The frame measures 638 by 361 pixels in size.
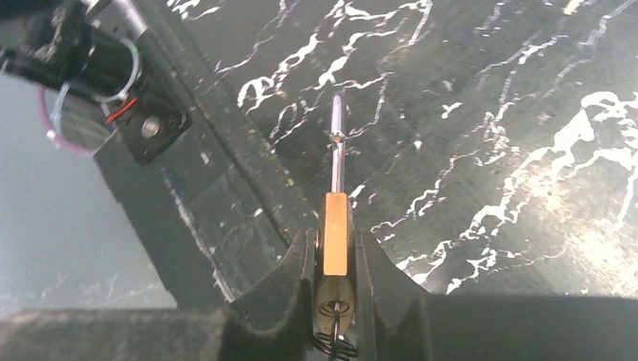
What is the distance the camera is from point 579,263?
25.1 cm

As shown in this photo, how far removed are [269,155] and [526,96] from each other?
0.21 m

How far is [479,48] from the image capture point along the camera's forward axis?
297 mm

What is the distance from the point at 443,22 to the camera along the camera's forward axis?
0.31 m

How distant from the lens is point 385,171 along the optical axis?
312 mm

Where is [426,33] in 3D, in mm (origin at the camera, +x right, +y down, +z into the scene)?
(84, -114, 316)

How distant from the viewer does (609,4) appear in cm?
26.7

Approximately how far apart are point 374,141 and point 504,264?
13.0 cm

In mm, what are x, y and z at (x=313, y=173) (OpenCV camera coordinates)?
(-4, -5, 336)

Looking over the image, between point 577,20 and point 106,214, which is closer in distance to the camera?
point 577,20

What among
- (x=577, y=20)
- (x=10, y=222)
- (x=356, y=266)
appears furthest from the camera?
(x=10, y=222)

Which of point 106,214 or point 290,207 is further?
point 106,214

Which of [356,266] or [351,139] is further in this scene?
[351,139]

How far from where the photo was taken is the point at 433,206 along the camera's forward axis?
0.964 ft

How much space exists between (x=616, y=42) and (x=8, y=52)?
1.399 feet

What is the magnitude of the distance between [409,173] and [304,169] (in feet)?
0.29

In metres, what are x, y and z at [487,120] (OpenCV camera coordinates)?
(0.121, -0.043, 0.288)

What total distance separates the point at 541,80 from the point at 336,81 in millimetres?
155

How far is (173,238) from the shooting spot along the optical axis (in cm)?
38.1

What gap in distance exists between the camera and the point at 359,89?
0.33 metres

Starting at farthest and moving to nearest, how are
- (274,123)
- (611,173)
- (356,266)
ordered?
(274,123), (611,173), (356,266)

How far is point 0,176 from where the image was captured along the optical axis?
19.42 inches

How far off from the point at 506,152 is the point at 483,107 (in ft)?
0.12
